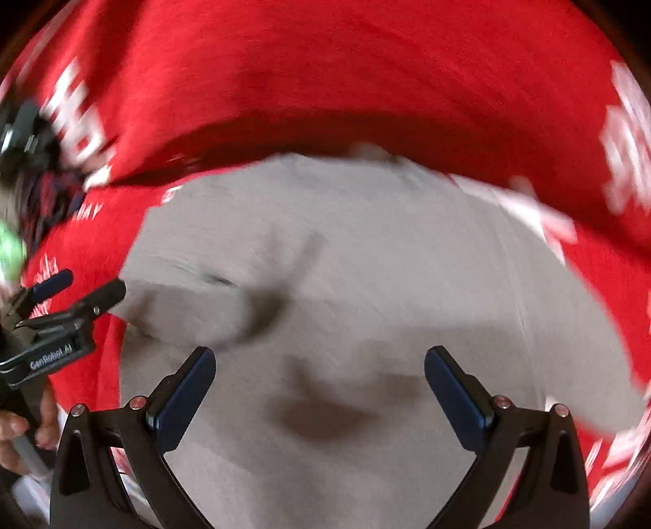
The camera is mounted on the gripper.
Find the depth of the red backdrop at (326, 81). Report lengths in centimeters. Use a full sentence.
In camera coordinates, the red backdrop at (326, 81) has a depth of 19.6 cm.

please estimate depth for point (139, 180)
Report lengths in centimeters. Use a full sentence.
The distance from the camera to point (139, 180) comes out to 34.6 cm.

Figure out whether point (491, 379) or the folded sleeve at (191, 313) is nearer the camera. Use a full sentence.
Depth-wise, of the folded sleeve at (191, 313) and point (491, 379), the nearer is point (491, 379).

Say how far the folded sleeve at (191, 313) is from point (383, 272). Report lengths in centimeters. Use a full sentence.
Measured in 3D, the distance from the folded sleeve at (191, 313) to point (383, 272) is 17.5 cm.

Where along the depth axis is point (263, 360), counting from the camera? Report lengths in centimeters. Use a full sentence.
Point (263, 360) sits 19.2 cm from the camera.

